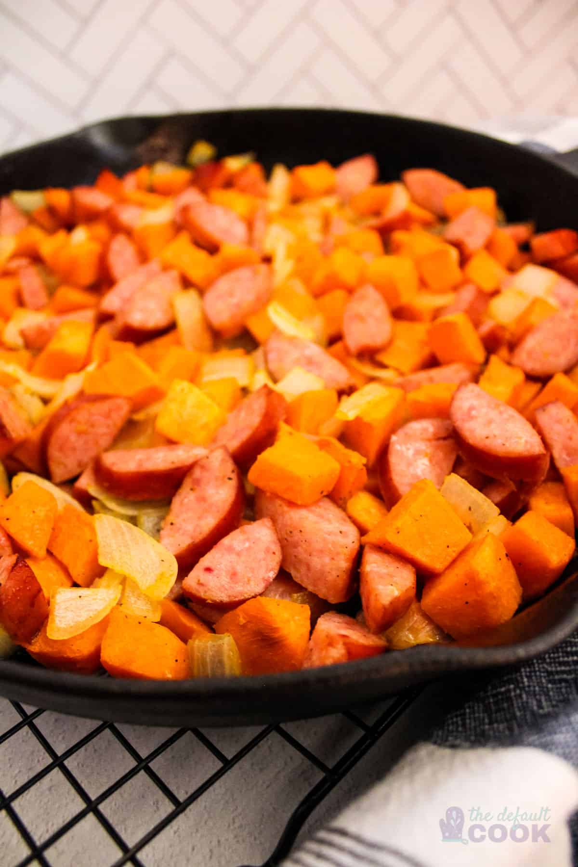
Prompt: What distance is the sliced onion near (x=135, y=556) from the camera at (cm)?
Response: 29.6

Prompt: What distance is the orange sweet potato cube near (x=474, y=589) from the camera at (cm)?
Response: 27.6

Prompt: What distance is the sausage slice with browned edge near (x=203, y=507) from the camera at (cm)?
Response: 30.9

Prompt: What distance is pixel (x=376, y=345) from the camera at (cm)?
Response: 36.8

Prompt: What distance is pixel (x=414, y=608) from the camera at (cm)?
Response: 28.8

Prompt: What distance is pixel (x=506, y=481) from the camera at (cm)?
Response: 31.3

Prompt: Judge whether pixel (x=302, y=372) lies more than 18 centimetres away from the camera.
Response: Yes.

